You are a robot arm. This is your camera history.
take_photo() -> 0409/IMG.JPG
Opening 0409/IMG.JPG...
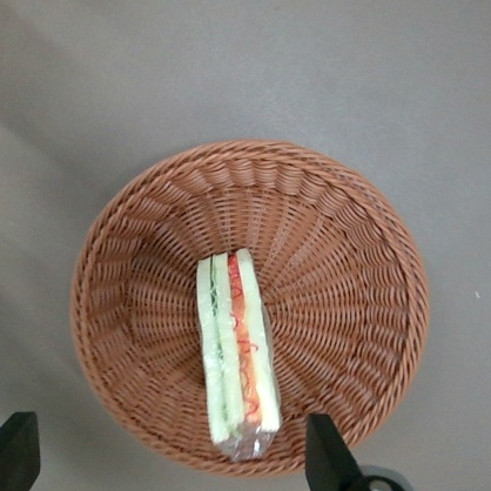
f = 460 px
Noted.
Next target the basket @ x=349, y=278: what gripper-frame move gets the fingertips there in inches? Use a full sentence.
To bring the fingertips to the basket @ x=349, y=278, the gripper must move 5 in to the right, 0 in up and 10 in forward.
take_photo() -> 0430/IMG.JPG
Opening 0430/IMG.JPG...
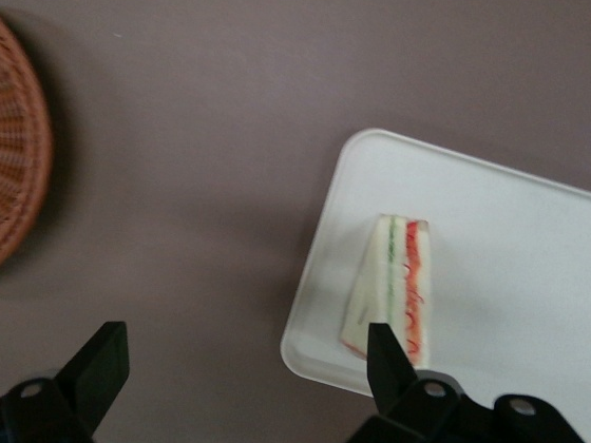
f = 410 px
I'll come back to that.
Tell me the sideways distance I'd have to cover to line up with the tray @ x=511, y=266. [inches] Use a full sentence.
To be in line with the tray @ x=511, y=266, the fingertips should slide 10 in to the right.
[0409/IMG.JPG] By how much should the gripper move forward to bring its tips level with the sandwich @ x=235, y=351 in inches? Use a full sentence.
Along where the gripper points, the separation between its tips and the sandwich @ x=235, y=351 is 7 in.
